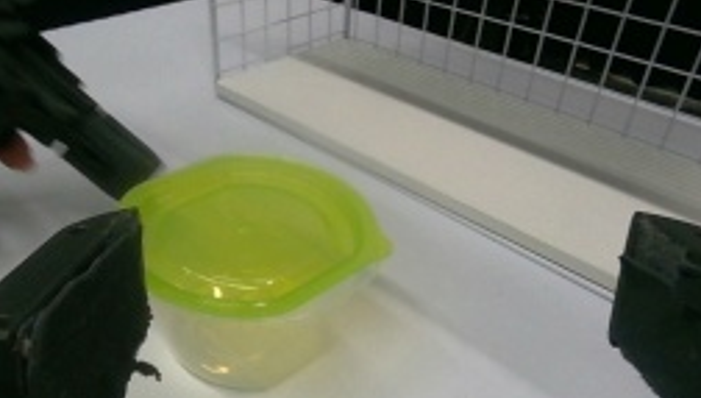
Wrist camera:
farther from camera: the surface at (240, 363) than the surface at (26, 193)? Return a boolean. False
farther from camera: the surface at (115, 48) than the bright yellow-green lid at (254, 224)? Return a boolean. True
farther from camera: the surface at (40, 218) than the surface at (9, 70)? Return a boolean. True
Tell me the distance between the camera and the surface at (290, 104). 17.7 in.
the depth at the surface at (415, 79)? 19.6 in.
